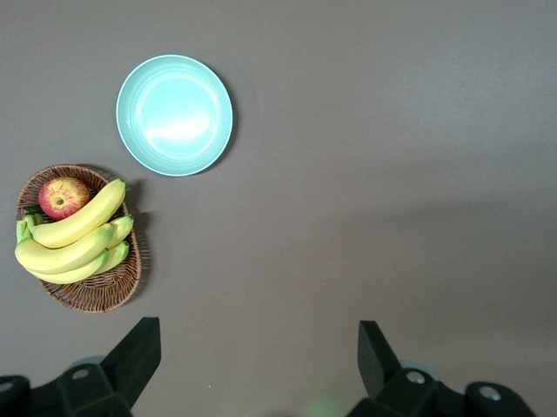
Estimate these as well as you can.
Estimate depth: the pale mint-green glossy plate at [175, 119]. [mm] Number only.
584
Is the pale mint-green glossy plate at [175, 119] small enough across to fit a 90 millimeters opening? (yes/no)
no
